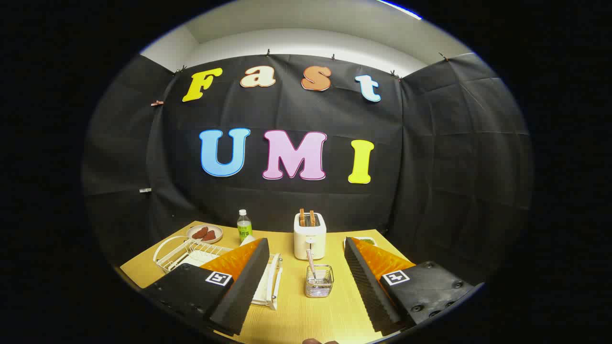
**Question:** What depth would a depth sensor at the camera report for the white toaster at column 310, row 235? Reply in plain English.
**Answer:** From where the picture was taken, the white toaster at column 310, row 235 is about 524 millimetres away.

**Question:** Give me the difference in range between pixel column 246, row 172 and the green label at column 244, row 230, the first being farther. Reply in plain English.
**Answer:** The distance from the camera to pixel column 246, row 172 exceeds that to the green label at column 244, row 230 by 251 millimetres.

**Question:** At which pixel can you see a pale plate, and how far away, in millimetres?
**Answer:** column 217, row 232, 663 millimetres

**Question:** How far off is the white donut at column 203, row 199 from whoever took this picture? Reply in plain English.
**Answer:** I can't answer that: there isn't a white donut in the photo.

